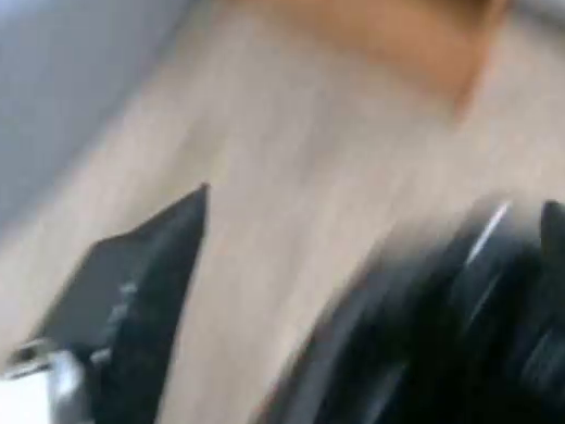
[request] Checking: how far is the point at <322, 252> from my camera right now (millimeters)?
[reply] 605
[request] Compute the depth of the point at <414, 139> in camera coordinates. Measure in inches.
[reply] 29.3
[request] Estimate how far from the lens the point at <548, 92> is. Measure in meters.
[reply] 0.864
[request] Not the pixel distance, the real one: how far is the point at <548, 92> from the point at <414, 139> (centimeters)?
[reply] 29.8
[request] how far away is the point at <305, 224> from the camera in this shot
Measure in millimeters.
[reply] 626
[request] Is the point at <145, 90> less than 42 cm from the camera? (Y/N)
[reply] N
